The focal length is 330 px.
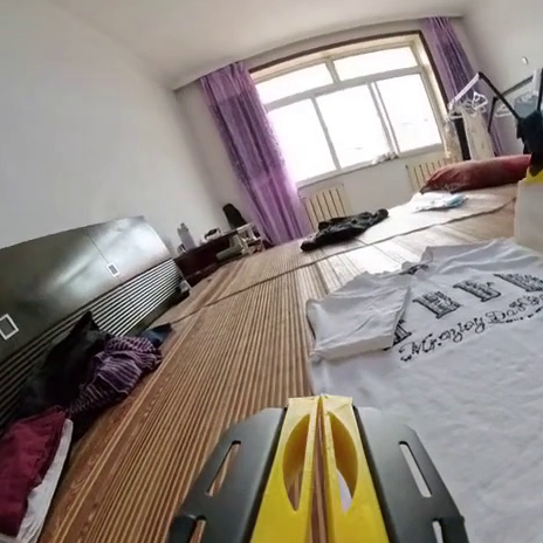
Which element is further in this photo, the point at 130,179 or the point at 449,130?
the point at 449,130

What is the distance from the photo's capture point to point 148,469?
2.074 feet

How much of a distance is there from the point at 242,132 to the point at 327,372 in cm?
684.9

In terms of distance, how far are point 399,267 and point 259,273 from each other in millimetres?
1204

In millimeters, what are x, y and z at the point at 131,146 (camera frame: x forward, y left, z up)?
(4380, 1863, 1789)

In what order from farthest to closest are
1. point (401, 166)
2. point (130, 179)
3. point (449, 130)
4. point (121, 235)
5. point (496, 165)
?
point (401, 166), point (449, 130), point (130, 179), point (121, 235), point (496, 165)

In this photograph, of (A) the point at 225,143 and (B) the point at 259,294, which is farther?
(A) the point at 225,143

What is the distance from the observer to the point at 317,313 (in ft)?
3.60

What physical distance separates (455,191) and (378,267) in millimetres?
1649

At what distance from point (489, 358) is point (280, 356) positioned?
0.58 meters

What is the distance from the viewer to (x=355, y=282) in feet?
4.09

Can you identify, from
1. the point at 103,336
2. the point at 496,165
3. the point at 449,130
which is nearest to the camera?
the point at 103,336

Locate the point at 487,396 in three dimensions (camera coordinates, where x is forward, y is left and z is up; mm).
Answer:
(448, -360, -182)

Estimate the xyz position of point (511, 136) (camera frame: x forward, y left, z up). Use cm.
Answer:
(473.1, -382.9, 268.2)

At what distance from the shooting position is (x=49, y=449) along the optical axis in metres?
0.75

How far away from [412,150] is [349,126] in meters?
1.35

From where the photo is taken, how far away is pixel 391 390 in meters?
0.58

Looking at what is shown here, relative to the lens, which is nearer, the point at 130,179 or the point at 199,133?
the point at 130,179

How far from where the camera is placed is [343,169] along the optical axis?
268.53 inches

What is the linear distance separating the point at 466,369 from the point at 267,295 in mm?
1149

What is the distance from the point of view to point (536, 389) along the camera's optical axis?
409 mm

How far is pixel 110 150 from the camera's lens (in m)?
3.81

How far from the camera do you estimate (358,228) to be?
2369mm
